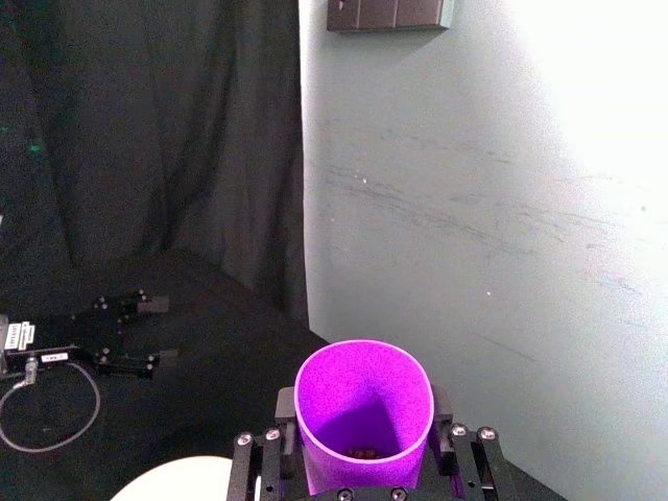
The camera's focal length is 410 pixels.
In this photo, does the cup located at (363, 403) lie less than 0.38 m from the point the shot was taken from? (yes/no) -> yes
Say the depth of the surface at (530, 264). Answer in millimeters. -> 675 mm
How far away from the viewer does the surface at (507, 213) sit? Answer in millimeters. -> 683 mm
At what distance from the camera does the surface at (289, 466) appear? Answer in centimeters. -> 13.3 cm
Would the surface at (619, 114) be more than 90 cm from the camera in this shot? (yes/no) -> no
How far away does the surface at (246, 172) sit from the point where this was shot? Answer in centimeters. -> 95.0 cm
